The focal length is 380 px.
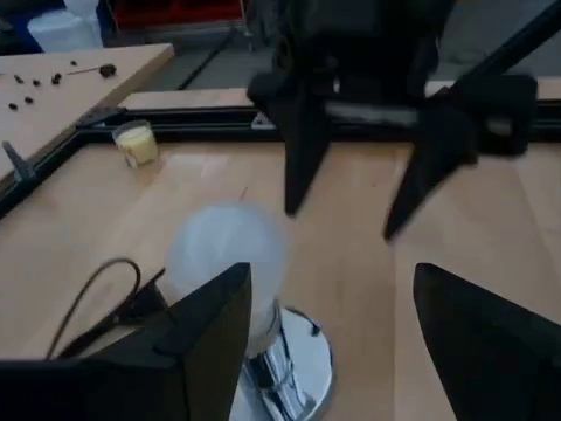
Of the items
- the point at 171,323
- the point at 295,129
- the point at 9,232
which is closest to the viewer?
the point at 171,323

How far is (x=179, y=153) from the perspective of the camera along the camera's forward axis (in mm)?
545

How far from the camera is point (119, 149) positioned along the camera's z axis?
0.521 m

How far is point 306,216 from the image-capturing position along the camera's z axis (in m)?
0.407

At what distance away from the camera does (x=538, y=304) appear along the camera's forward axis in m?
0.289

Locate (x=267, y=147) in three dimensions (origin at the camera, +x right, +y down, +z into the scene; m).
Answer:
(-0.018, -0.086, 0.524)

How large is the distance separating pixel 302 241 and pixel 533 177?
0.269 meters

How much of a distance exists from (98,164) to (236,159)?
205 millimetres

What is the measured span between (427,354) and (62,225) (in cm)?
41.4

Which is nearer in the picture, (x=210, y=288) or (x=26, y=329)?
(x=210, y=288)

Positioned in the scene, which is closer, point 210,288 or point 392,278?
point 210,288

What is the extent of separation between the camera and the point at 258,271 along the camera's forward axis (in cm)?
17.4

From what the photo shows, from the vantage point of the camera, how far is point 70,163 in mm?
565

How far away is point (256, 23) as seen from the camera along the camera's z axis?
298.6 centimetres

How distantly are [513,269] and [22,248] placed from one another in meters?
0.501

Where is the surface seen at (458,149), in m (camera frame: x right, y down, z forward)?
(0.102, -0.035, 0.211)

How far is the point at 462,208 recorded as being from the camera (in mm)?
382

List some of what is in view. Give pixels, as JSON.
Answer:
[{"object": "lightbulb", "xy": [227, 260]}]
